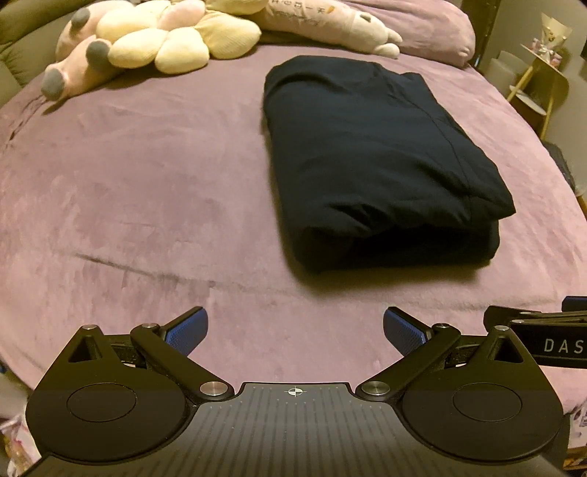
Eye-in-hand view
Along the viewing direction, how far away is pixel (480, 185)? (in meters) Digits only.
0.206
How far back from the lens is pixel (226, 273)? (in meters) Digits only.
0.273
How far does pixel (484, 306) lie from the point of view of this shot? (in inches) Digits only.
10.0
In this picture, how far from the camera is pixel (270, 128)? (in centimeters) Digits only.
34.9
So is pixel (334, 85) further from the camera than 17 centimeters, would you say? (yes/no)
Yes.
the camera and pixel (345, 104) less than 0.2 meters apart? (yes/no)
No.
